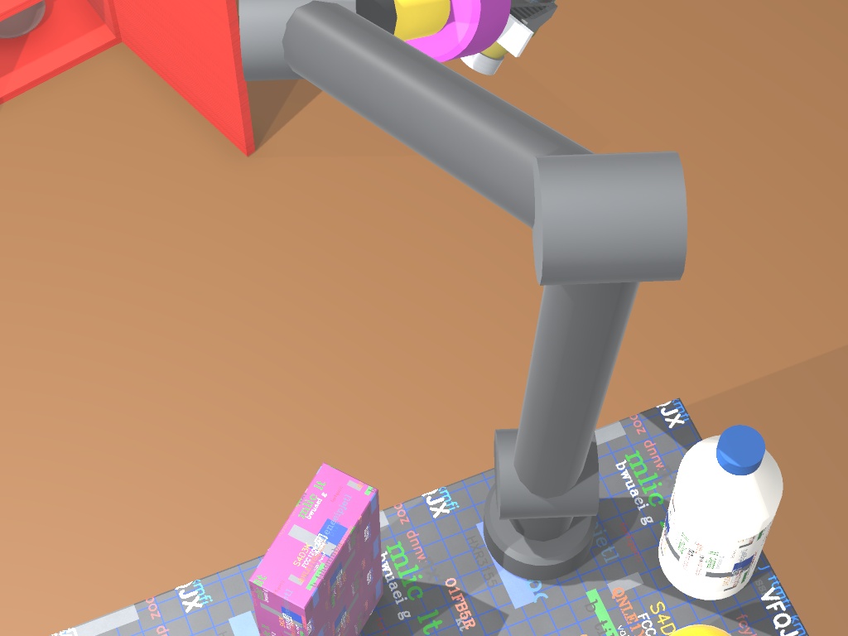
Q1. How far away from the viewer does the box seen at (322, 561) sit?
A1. About 119 centimeters.

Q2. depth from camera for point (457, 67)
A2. About 265 centimeters.

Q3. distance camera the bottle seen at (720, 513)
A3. About 126 centimeters.

